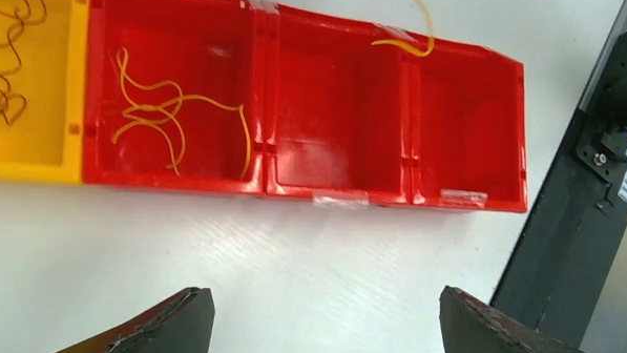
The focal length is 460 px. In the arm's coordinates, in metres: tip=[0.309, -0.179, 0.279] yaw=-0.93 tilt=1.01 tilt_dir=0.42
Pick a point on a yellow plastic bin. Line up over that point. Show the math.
Yellow plastic bin: pixel (27, 150)
Spot straight below the gripper: (232, 288)
Error right in the picture: about -0.159 m
Error up in the picture: about 0.104 m
Picture right, in the arm's axes = (cos(yaw), sin(yaw)) = (cos(-0.93), sin(-0.93)) = (0.598, -0.802)
Picture up, in the arm's axes = (-sin(yaw), cos(yaw)) = (0.802, 0.598)
Move = error right * picture right + error up * picture up = -0.159 * (0.598, -0.802) + 0.104 * (0.802, 0.598) = (-0.012, 0.190) m
Target = tip + move = (0.309, -0.179) + (-0.012, 0.190) = (0.297, 0.011) m
Length of the move = sqrt((-0.012)^2 + 0.190^2) = 0.190 m
Lined up before the move (within 0.02 m)? 0.190 >= 0.02, so no
